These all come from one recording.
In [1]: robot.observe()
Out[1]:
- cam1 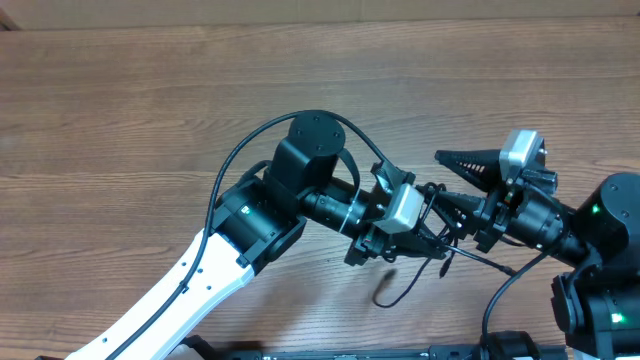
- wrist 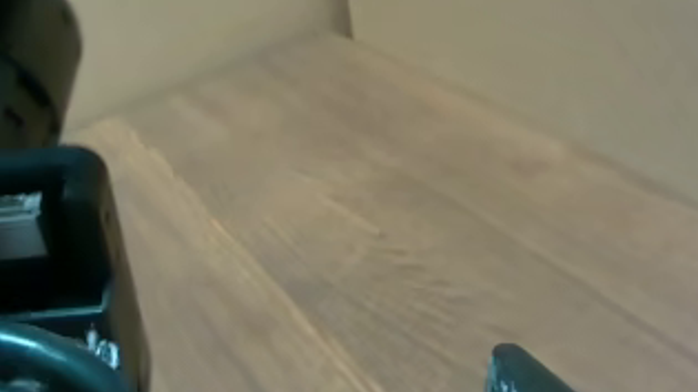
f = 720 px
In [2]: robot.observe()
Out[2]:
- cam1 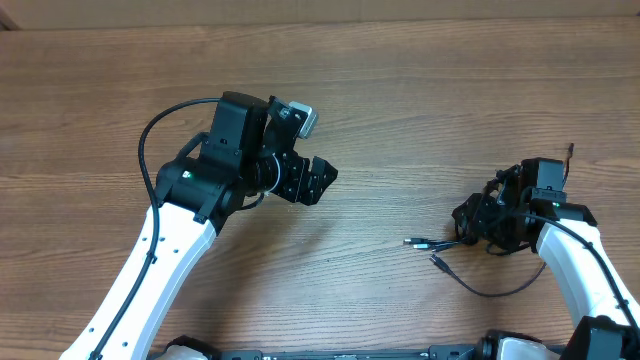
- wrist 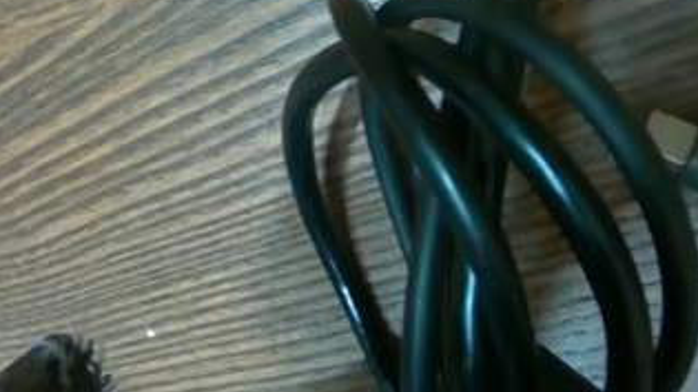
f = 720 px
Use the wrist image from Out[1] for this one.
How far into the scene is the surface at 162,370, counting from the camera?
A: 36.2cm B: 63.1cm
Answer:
B
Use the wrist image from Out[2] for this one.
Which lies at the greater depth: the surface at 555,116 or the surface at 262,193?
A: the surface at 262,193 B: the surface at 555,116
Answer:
A
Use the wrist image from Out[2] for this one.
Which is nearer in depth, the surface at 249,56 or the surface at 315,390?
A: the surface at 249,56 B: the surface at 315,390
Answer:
A
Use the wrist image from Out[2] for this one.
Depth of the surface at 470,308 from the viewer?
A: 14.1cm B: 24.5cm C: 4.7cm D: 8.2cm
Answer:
D
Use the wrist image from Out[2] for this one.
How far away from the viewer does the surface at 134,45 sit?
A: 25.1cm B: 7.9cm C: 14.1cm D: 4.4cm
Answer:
C
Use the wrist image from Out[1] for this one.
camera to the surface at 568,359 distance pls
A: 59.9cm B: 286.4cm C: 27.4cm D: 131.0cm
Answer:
A
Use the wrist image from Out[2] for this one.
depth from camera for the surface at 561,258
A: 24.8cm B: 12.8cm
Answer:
B
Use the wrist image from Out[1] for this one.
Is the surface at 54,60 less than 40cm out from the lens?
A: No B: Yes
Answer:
B
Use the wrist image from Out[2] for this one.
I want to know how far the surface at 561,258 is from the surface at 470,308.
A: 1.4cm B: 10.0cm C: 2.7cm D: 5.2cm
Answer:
D
